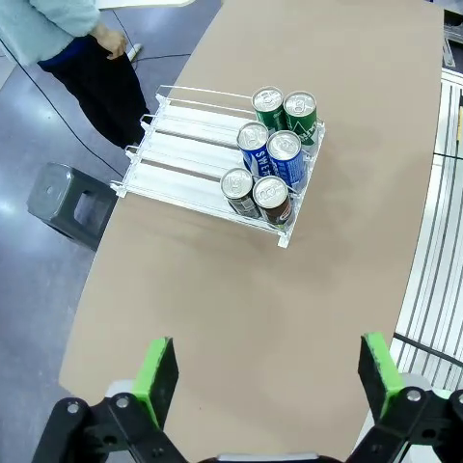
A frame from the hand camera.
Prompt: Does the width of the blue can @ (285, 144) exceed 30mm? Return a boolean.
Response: true

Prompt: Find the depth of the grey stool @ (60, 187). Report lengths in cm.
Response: 132.0cm

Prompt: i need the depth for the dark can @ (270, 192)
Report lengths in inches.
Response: 20.0in

